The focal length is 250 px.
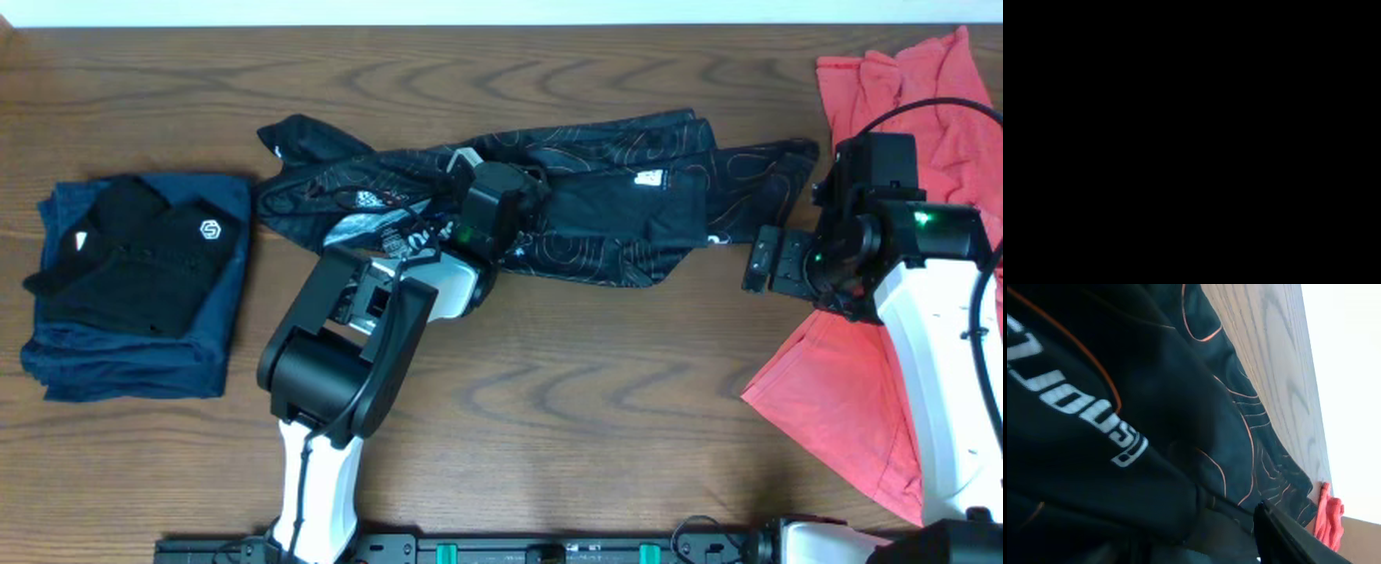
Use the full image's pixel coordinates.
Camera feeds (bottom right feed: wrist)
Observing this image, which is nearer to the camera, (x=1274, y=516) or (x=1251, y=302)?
(x=1274, y=516)

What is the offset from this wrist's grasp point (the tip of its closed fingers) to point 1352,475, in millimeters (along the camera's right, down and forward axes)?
(341, 77, 441)

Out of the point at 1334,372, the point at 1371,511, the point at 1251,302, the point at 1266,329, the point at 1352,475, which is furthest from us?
the point at 1371,511

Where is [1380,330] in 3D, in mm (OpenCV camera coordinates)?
(203, -102, 270)

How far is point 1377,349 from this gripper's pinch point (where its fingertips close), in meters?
0.312

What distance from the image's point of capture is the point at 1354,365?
12.54 inches

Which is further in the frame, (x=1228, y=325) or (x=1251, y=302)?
(x=1251, y=302)

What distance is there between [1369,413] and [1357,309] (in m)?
0.179

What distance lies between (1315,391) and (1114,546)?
365 mm

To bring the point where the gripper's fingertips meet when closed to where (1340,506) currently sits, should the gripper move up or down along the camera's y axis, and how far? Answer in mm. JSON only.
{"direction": "down", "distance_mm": 133}

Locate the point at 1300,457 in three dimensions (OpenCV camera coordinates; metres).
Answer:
(0.137, 0.043, 0.324)

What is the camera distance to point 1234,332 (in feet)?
0.520

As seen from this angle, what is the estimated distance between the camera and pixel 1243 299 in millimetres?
165

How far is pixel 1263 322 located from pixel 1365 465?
43.9 centimetres

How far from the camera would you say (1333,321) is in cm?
28.4

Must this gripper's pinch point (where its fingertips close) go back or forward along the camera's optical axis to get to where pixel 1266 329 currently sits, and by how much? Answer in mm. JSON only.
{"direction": "forward", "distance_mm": 106}

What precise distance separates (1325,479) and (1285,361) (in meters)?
0.365

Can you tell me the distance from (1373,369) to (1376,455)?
214 millimetres

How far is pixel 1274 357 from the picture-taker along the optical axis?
8.65 inches

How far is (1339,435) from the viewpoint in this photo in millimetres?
446

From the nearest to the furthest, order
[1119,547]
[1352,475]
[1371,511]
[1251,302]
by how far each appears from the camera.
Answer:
[1119,547]
[1251,302]
[1352,475]
[1371,511]

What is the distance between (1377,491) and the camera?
1.796 ft

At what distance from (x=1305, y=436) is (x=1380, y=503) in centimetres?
42.1

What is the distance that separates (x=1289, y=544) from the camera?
62mm

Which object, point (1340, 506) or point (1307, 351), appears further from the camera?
point (1340, 506)

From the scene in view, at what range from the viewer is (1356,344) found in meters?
0.294

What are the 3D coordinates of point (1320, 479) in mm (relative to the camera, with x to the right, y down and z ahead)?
(237, 104, 468)
